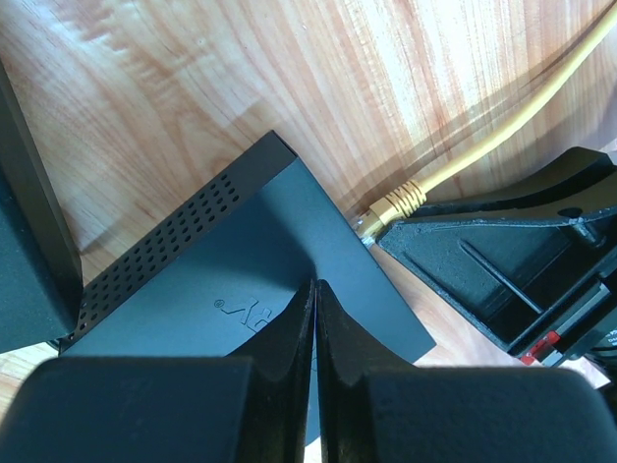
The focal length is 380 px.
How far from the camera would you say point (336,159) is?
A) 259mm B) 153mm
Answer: B) 153mm
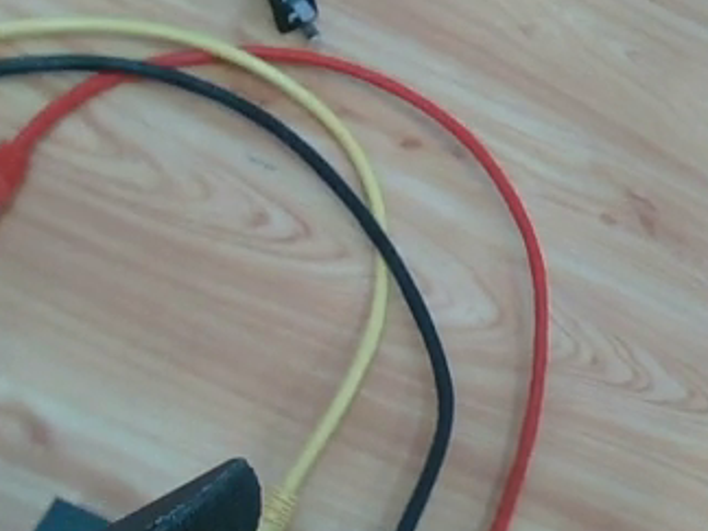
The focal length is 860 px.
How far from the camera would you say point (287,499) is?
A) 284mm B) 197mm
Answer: A) 284mm
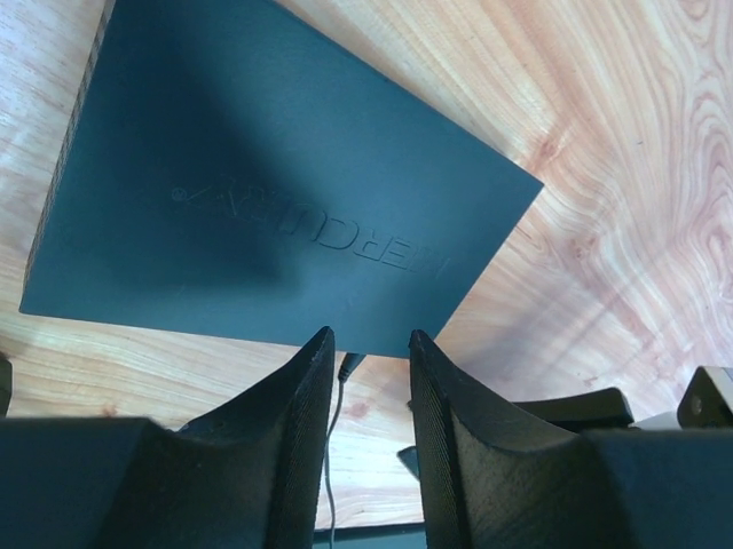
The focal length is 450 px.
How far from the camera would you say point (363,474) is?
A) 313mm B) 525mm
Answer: A) 313mm
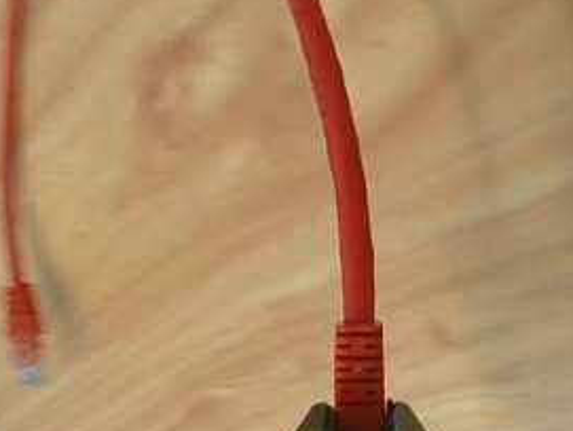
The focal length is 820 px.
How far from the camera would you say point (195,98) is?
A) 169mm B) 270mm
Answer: B) 270mm
